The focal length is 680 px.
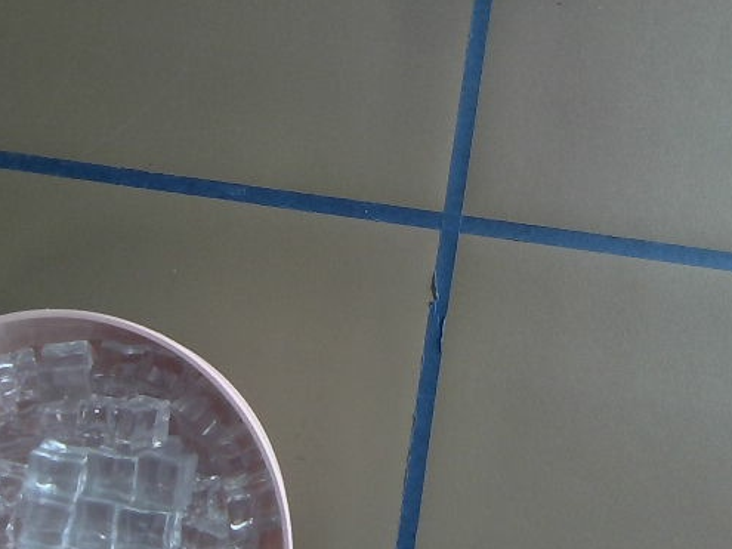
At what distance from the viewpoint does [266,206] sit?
1.263 feet

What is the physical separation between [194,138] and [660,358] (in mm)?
286

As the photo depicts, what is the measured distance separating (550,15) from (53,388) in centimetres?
32.8

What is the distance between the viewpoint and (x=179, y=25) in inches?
15.35

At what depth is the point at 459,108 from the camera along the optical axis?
0.381 metres

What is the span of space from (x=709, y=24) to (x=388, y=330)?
24.9cm

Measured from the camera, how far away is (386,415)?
0.379m

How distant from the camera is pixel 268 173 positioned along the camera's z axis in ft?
1.264

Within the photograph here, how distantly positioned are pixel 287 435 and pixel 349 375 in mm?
47

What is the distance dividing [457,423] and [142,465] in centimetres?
16.3

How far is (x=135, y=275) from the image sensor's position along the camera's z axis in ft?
1.271

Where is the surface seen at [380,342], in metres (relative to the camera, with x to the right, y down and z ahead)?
(0.008, 0.037, 0.380)

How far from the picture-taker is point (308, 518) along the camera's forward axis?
37.9cm

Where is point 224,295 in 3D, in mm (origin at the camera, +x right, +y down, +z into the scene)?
(-79, 11, 385)

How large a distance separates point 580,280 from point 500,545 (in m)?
0.150

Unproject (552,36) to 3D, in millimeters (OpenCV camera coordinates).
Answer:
(105, -134, 379)

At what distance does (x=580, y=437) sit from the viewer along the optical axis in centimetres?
37.4

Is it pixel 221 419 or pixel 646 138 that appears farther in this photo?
pixel 646 138

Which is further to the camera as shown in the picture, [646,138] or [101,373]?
[646,138]

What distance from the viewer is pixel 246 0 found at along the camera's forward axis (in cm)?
38.8

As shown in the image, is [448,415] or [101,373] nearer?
[101,373]
